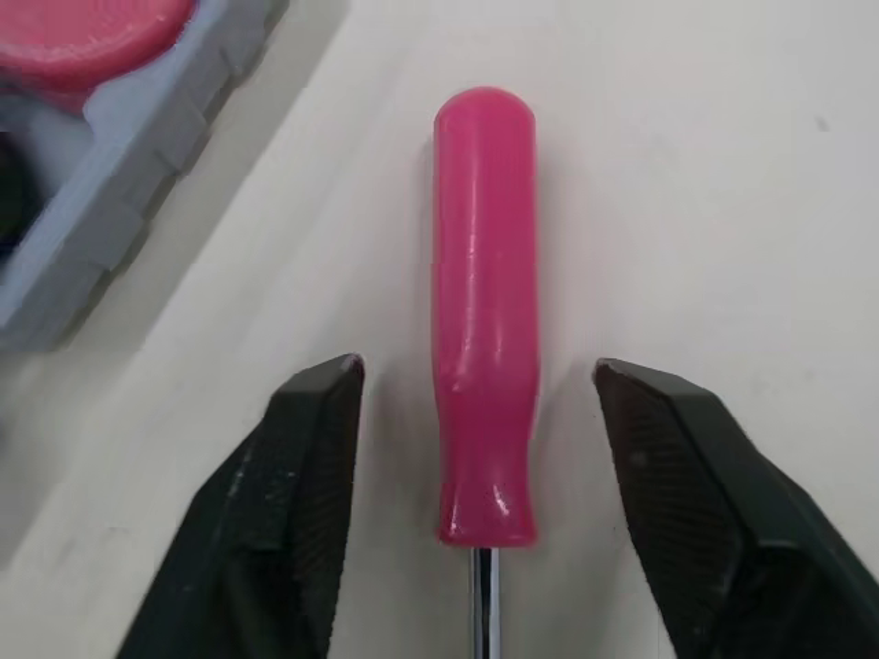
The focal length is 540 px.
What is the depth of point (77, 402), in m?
0.110
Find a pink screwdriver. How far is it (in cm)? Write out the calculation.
Location: (486, 342)
Edges: (434, 373), (539, 373)
Apparent size = 539 - 434 = 105 px
Actual size ≈ 2.0 cm
Depth = focal length × actual size / apparent size = 540 × 2.0 / 105 = 10.3 cm
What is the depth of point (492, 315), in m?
0.100
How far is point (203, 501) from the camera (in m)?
0.063
